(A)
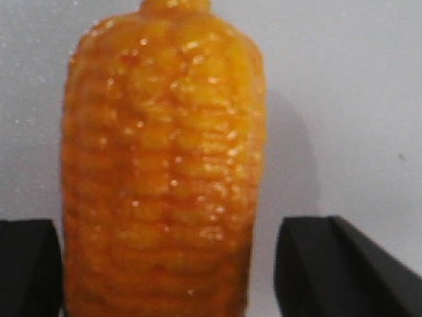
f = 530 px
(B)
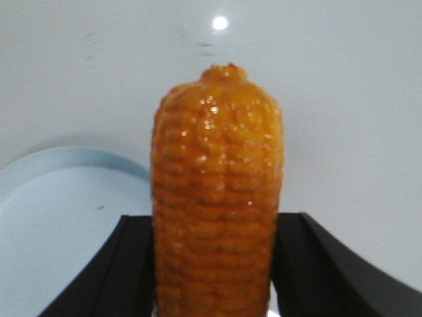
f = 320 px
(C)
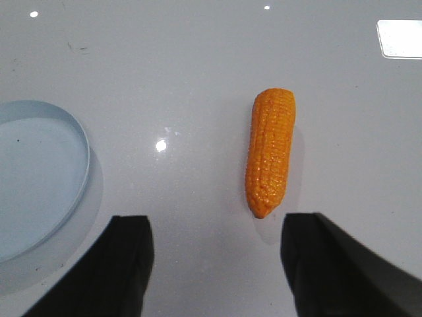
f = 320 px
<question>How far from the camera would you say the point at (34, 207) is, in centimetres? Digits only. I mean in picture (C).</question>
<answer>32.8</answer>
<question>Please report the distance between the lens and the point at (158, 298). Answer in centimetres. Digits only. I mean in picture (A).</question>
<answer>9.9</answer>
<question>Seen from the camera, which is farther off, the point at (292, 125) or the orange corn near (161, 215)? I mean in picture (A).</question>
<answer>point at (292, 125)</answer>
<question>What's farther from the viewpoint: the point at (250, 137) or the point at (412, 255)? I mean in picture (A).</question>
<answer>point at (412, 255)</answer>
